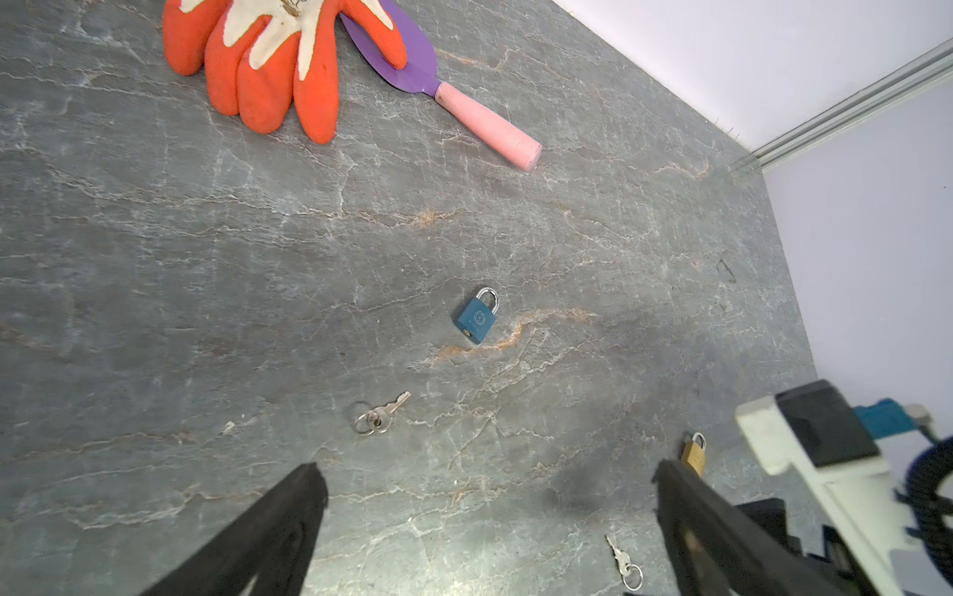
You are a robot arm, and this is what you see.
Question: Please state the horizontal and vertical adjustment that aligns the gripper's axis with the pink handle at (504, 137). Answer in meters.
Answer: The in-plane displacement from the gripper axis to the pink handle at (504, 137) amounts to 0.023 meters to the right and 0.070 meters up.

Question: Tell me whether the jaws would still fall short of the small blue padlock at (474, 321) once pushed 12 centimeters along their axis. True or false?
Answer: true

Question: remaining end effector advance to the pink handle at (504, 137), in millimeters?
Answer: About 254 millimeters, forward only.

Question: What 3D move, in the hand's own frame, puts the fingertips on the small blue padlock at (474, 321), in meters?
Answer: It's 0.003 meters to the left, 0.042 meters down and 0.154 meters forward in the gripper's frame.

